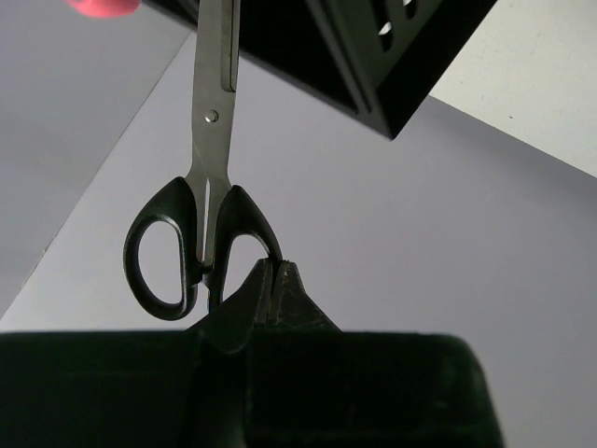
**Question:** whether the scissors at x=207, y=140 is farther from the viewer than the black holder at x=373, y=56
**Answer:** yes

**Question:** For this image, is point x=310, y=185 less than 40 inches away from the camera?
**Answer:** yes

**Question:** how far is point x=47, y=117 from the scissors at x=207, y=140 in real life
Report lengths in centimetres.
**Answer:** 49.9 centimetres

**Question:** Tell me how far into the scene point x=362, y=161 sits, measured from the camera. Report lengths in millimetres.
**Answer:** 452 millimetres

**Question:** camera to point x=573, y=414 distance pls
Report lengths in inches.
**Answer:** 13.2 inches

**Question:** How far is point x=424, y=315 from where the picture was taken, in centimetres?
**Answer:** 39.6 centimetres

